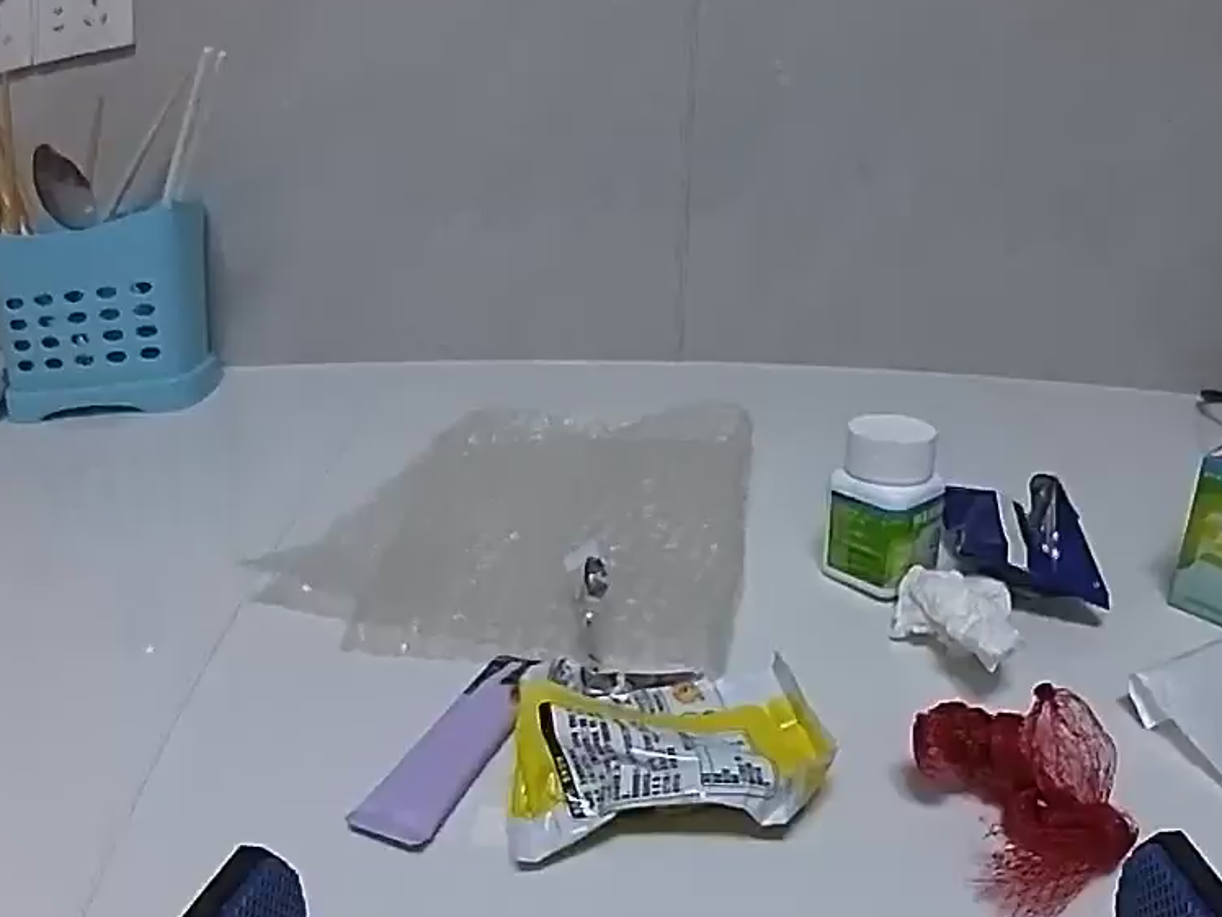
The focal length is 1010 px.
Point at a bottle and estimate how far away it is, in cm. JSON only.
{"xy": [884, 502], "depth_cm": 39.8}
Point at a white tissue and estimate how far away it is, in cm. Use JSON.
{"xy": [966, 612], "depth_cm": 36.8}
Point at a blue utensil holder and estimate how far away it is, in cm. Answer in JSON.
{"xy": [105, 309], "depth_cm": 54.8}
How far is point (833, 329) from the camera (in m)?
0.679
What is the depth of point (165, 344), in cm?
57.0
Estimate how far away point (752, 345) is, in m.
0.681
